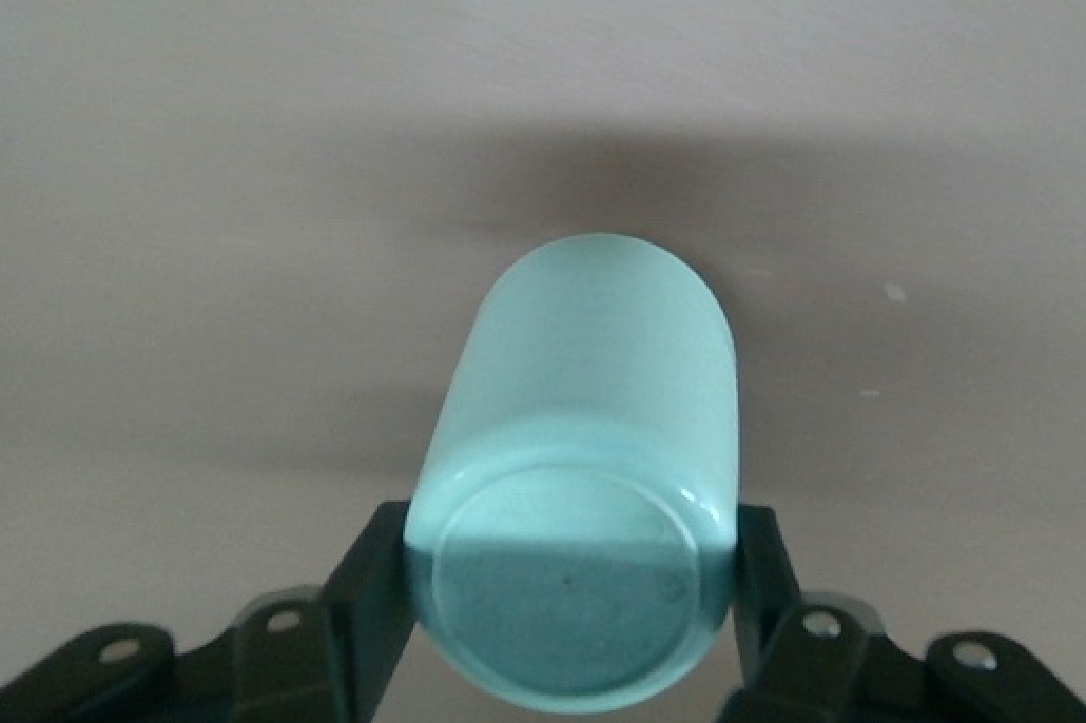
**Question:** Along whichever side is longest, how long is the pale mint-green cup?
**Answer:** About 0.103 meters.

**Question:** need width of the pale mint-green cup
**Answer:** About 0.053 meters.

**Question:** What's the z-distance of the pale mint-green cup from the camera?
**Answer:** About 0.128 meters.

